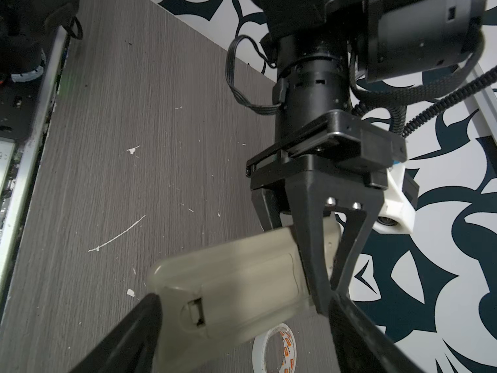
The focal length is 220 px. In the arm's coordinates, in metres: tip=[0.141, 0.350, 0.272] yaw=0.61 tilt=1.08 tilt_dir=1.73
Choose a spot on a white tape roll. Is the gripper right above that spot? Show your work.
White tape roll: pixel (288, 349)
Spot straight below the gripper: (221, 303)
Gap right in the image ≈ 0.320 m
Gap up in the image ≈ -0.088 m
Image right, in the arm's axes = (cos(yaw), sin(yaw)) = (cos(0.61), sin(0.61)) = (0.820, 0.573)
Image up, in the arm's axes = (-sin(yaw), cos(yaw)) = (-0.573, 0.820)
Move = gap right · image right + gap up · image up = 0.320 · (0.820, 0.573) + (-0.088) · (-0.573, 0.820) = (0.313, 0.111) m
Target = tip + move = (0.141, 0.350) + (0.313, 0.111) = (0.454, 0.461) m
Distance to move = √(0.313² + 0.111²) = 0.332 m
Lined up (within 0.02 m)? 0.332 ≥ 0.02, so no
